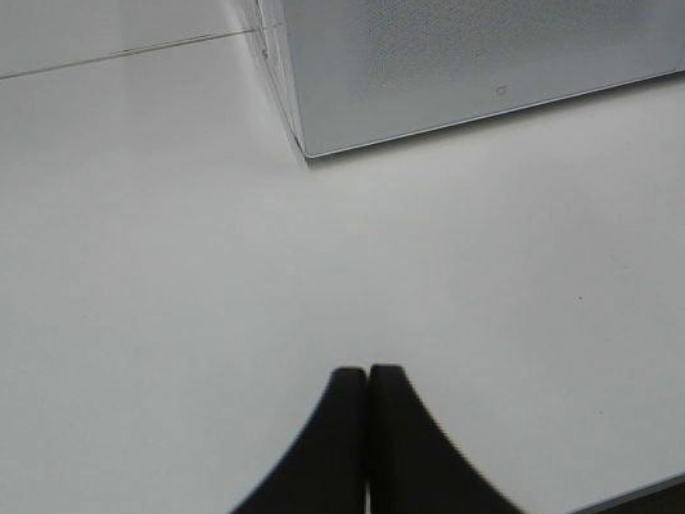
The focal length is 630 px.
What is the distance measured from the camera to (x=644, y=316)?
41.7 cm

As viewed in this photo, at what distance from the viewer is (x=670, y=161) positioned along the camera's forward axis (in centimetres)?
51.3

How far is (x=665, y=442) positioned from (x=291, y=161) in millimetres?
359

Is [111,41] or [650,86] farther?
[111,41]

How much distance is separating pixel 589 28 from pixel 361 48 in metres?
0.190

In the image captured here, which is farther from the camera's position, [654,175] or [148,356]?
[654,175]

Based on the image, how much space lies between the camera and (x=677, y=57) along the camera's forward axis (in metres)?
0.547

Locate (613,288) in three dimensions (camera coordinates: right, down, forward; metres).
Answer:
(0.187, 0.022, 0.434)

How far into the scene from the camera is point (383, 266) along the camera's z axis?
0.468 metres

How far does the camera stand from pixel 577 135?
54.5 centimetres

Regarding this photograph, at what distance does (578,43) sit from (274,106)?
283 mm

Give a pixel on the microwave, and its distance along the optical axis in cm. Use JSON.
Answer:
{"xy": [496, 44], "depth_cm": 48.5}

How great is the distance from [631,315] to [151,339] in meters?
0.325

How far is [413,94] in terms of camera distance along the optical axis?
499 mm

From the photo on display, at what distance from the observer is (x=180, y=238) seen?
508 millimetres

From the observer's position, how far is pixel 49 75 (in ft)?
2.275

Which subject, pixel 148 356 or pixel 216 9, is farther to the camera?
pixel 216 9

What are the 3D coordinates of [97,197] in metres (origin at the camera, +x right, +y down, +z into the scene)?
(-0.209, -0.051, 0.551)
